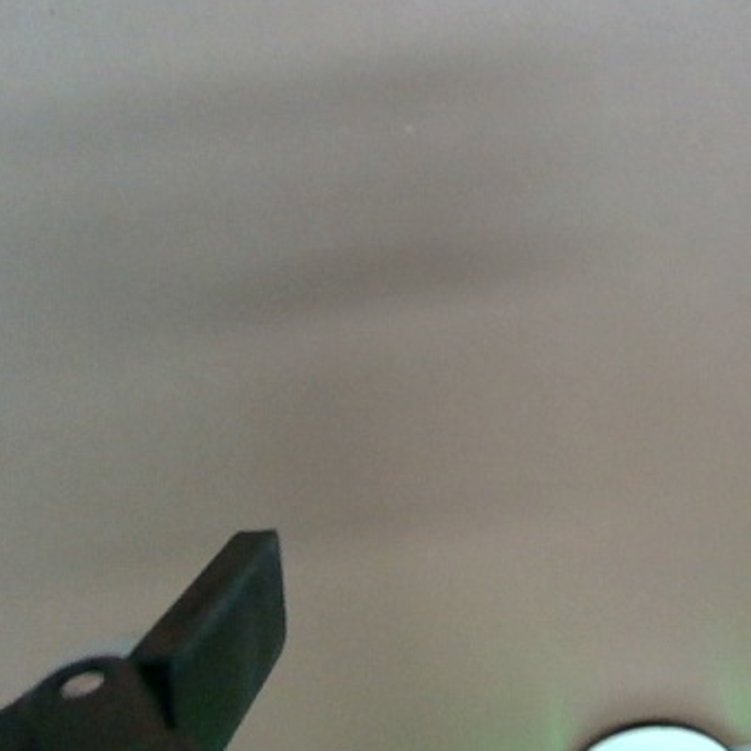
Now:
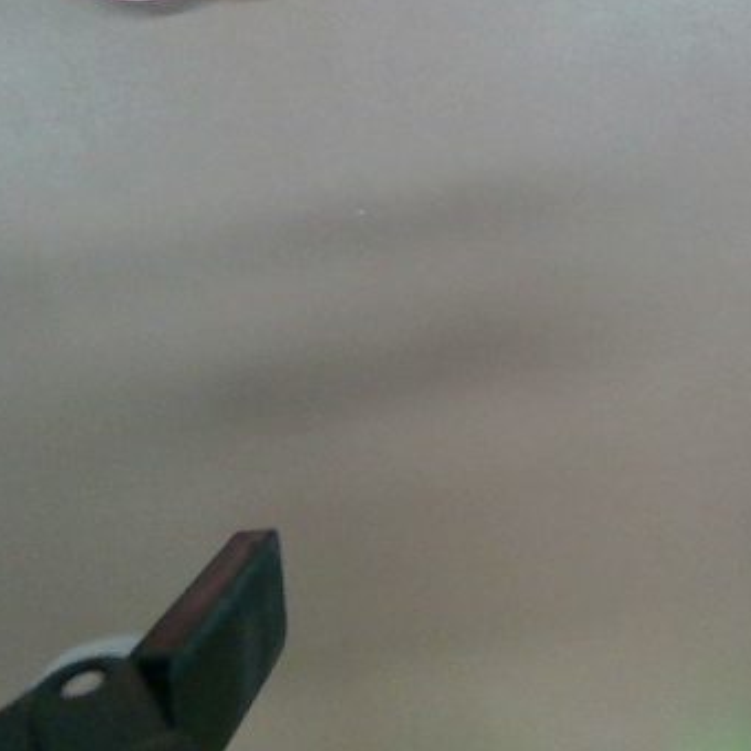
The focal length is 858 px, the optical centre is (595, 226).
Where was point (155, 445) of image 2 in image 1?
[178, 381]
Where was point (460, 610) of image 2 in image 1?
[510, 552]
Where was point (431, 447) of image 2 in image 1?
[483, 386]
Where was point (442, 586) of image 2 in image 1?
[492, 528]
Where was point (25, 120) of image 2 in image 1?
[12, 13]
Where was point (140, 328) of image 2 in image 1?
[157, 254]
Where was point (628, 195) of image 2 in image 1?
[713, 114]
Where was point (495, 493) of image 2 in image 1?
[551, 435]
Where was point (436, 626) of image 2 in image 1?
[484, 567]
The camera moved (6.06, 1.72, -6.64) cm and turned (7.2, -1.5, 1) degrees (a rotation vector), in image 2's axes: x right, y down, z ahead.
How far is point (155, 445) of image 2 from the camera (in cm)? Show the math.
Match in image 1: (178, 381)
Lens distortion: small
With the camera's turn undone = (178, 381) rotated by (-7.2, 1.5, -1) degrees = (197, 500)
Shift in y = 500 - 445 = 55 px
Pixels from centre = 500 - 226 = 274 px
Depth = (focal length * move down - pixels from centre * move ahead) / shift = (858 * 1.72 - 274 * (-6.64)) / 55 = (1475.76 - (-1819.36)) / 55 = 3295.12 / 55 = 59.9 cm
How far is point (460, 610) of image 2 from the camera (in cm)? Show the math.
Match in image 1: (510, 552)
Lens distortion: small
With the camera's turn undone = (510, 552) rotated by (-7.2, 1.5, -1) degrees = (535, 683)
Shift in x = 535 - 460 = 75 px
Pixels from centre = 535 - 595 = -60 px
Depth = (focal length * move right - pixels from centre * move ahead) / shift = (858 * 6.06 - (-60) * (-6.64)) / 75 = (5199.48 - 398.4) / 75 = 4801.08 / 75 = 64.0 cm
